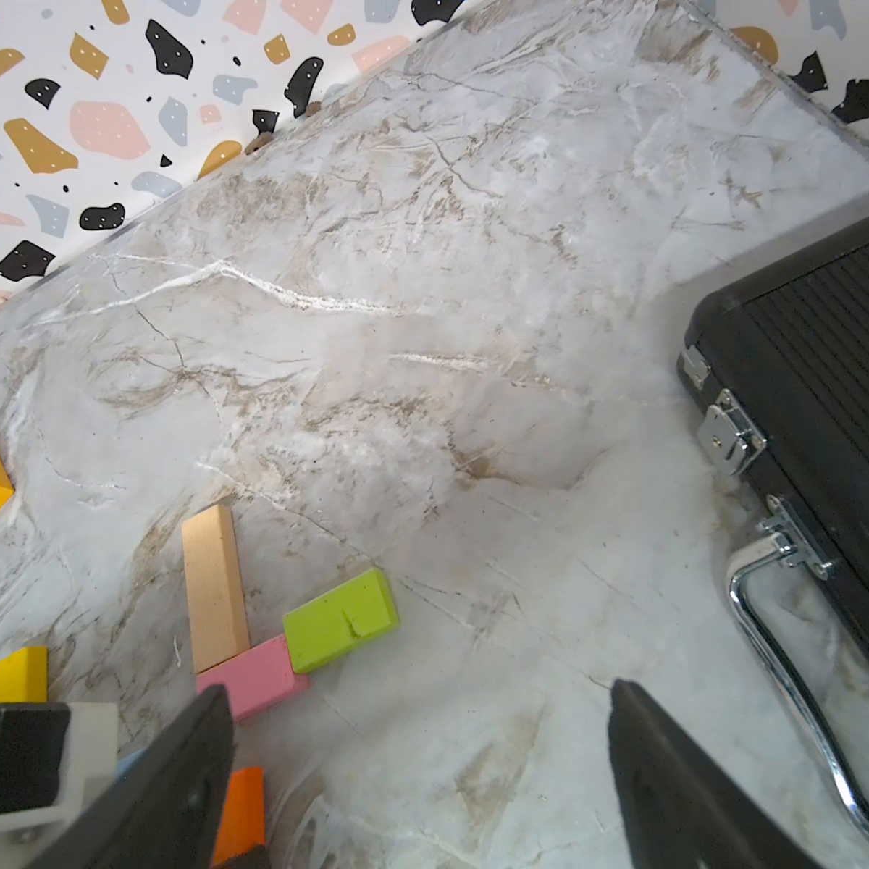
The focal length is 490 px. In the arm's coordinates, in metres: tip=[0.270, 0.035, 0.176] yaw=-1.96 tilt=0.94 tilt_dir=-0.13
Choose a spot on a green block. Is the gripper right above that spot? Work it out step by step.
Green block: at (348, 617)
Where the gripper would land: (537, 690)
Gap right in the image ≈ -0.095 m
Gap up in the image ≈ 0.031 m
Image right, in the arm's axes = (cos(yaw), sin(yaw)) = (cos(-1.96), sin(-1.96)) = (-0.379, -0.925)
Image up, in the arm's axes = (-sin(yaw), cos(yaw)) = (0.925, -0.379)
Move = gap right × image right + gap up × image up = -0.095 × (-0.379, -0.925) + 0.031 × (0.925, -0.379) = (0.065, 0.076) m
Target = tip + move = (0.270, 0.035) + (0.065, 0.076) = (0.335, 0.111) m
Distance to move = √(0.065² + 0.076²) = 0.100 m
Lined up (within 0.02 m)? 0.100 ≥ 0.02, so no
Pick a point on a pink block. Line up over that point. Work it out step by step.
Pink block: at (261, 680)
Where the gripper would land: (537, 690)
Gap right in the image ≈ -0.145 m
Gap up in the image ≈ 0.001 m
Image right, in the arm's axes = (cos(yaw), sin(yaw)) = (cos(-1.96), sin(-1.96)) = (-0.379, -0.925)
Image up, in the arm's axes = (-sin(yaw), cos(yaw)) = (0.925, -0.379)
Move = gap right × image right + gap up × image up = -0.145 × (-0.379, -0.925) + 0.001 × (0.925, -0.379) = (0.056, 0.134) m
Target = tip + move = (0.270, 0.035) + (0.056, 0.134) = (0.326, 0.169) m
Distance to move = √(0.056² + 0.134²) = 0.145 m
Lined up before the move (within 0.02 m)? 0.145 ≥ 0.02, so no
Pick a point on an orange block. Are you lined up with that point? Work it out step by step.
Orange block: at (242, 816)
Where the gripper would land: (537, 690)
Gap right in the image ≈ -0.146 m
Gap up in the image ≈ -0.055 m
Image right, in the arm's axes = (cos(yaw), sin(yaw)) = (cos(-1.96), sin(-1.96)) = (-0.379, -0.925)
Image up, in the arm's axes = (-sin(yaw), cos(yaw)) = (0.925, -0.379)
Move = gap right × image right + gap up × image up = -0.146 × (-0.379, -0.925) + (-0.055) × (0.925, -0.379) = (0.004, 0.156) m
Target = tip + move = (0.270, 0.035) + (0.004, 0.156) = (0.274, 0.191) m
Distance to move = √(0.004² + 0.156²) = 0.156 m
Lined up (within 0.02 m)? 0.156 ≥ 0.02, so no
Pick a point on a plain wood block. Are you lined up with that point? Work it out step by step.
Plain wood block: at (218, 620)
Where the gripper would land: (537, 690)
Gap right in the image ≈ -0.180 m
Gap up in the image ≈ 0.031 m
Image right, in the arm's axes = (cos(yaw), sin(yaw)) = (cos(-1.96), sin(-1.96)) = (-0.379, -0.925)
Image up, in the arm's axes = (-sin(yaw), cos(yaw)) = (0.925, -0.379)
Move = gap right × image right + gap up × image up = -0.180 × (-0.379, -0.925) + 0.031 × (0.925, -0.379) = (0.097, 0.155) m
Target = tip + move = (0.270, 0.035) + (0.097, 0.155) = (0.367, 0.190) m
Distance to move = √(0.097² + 0.155²) = 0.183 m
Lined up (within 0.02 m)? 0.183 ≥ 0.02, so no
